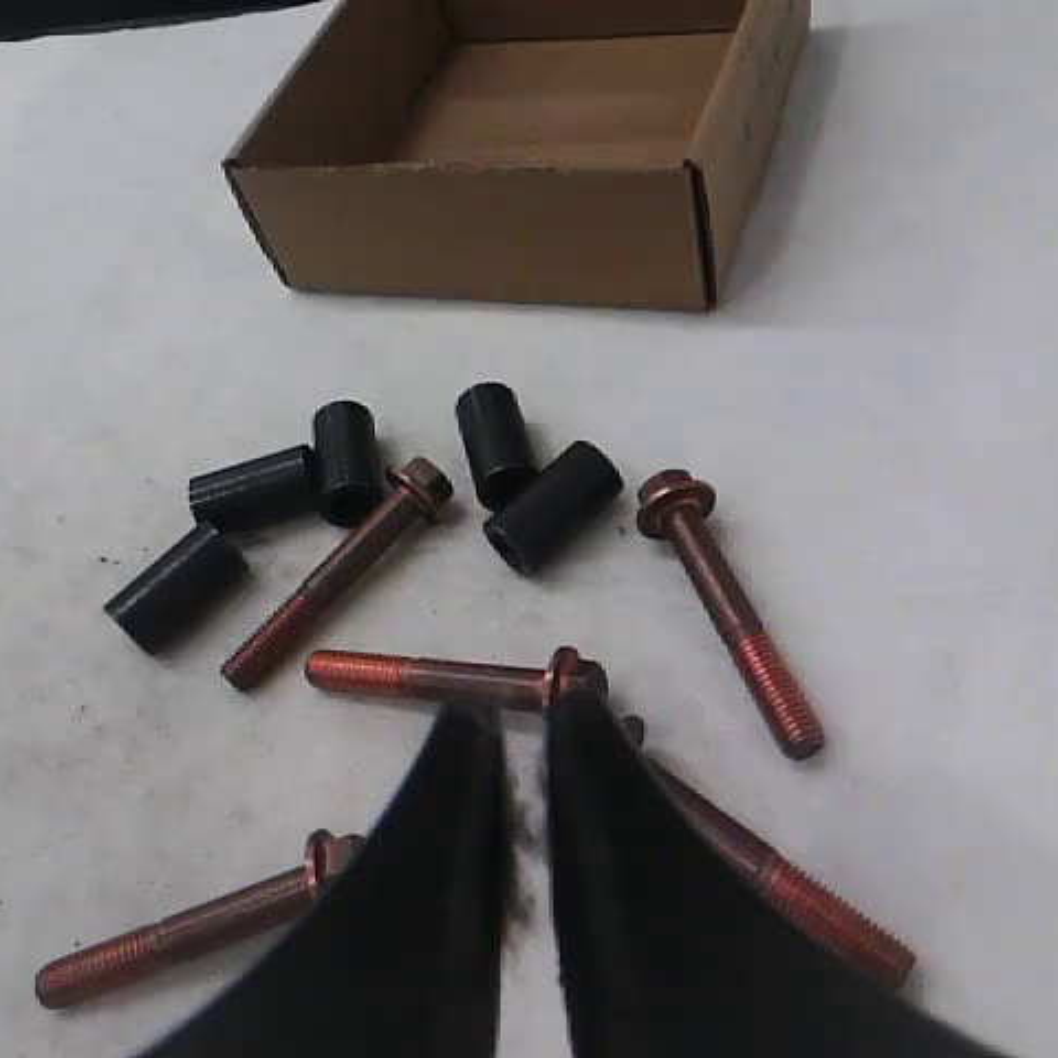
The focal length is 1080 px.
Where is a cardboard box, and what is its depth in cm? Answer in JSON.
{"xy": [474, 170], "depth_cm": 29.4}
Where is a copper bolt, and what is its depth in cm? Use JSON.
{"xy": [133, 957], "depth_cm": 22.2}
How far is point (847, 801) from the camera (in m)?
0.226
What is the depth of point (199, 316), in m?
0.374
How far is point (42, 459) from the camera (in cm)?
34.7
